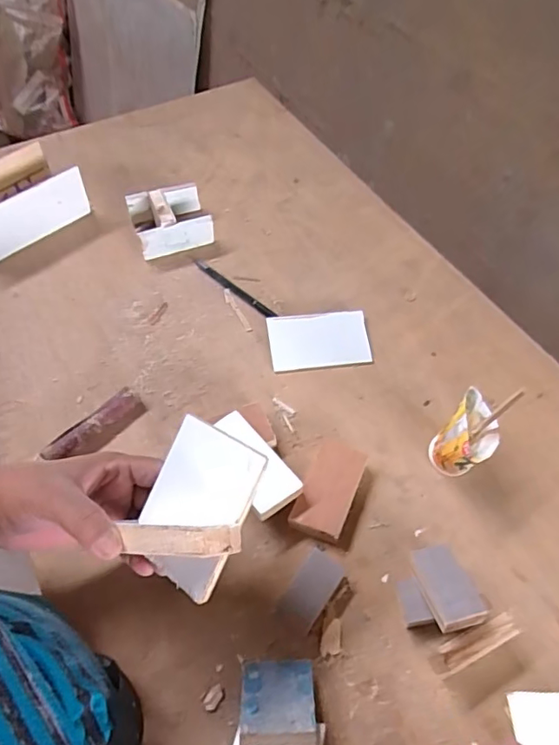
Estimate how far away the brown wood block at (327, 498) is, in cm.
46.8
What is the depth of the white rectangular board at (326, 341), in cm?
56.7
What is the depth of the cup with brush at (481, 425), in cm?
45.2
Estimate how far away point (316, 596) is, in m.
0.423
